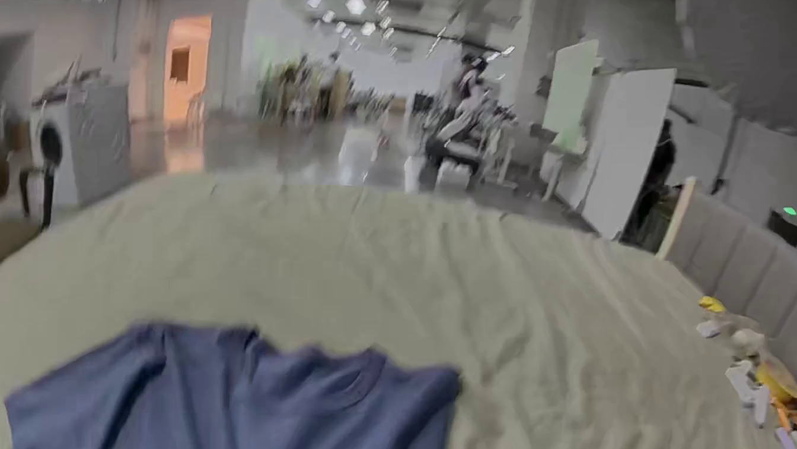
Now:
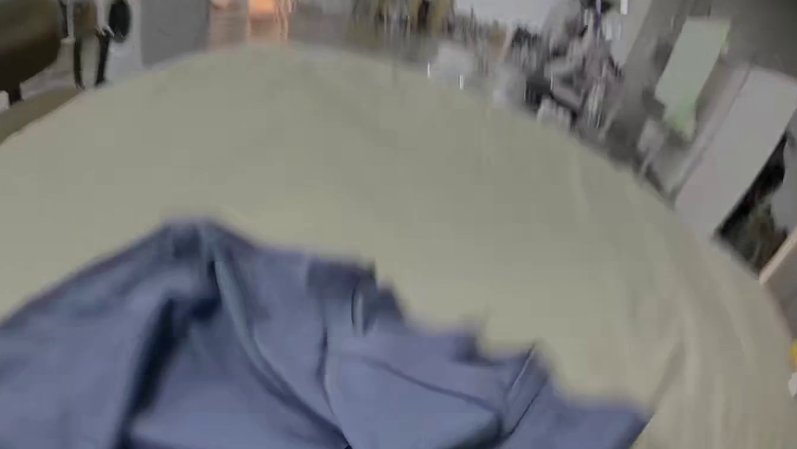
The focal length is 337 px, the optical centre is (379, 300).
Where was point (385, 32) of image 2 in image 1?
[291, 126]
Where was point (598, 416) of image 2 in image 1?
[412, 389]
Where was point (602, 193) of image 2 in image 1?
[461, 239]
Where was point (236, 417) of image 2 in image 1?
[190, 413]
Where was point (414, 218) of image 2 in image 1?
[289, 298]
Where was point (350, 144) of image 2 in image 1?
[247, 255]
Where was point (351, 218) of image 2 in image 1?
[248, 306]
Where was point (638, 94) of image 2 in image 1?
[528, 130]
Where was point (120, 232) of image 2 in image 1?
[108, 334]
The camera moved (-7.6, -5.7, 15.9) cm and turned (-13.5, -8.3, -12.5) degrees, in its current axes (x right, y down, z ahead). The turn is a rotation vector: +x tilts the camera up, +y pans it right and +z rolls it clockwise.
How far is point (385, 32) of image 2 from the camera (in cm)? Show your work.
In image 1: (291, 126)
Lens distortion: too large to triangulate
Depth: about 413.4 cm
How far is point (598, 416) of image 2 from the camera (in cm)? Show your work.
In image 1: (412, 389)
Lens distortion: too large to triangulate
Depth: about 18.9 cm
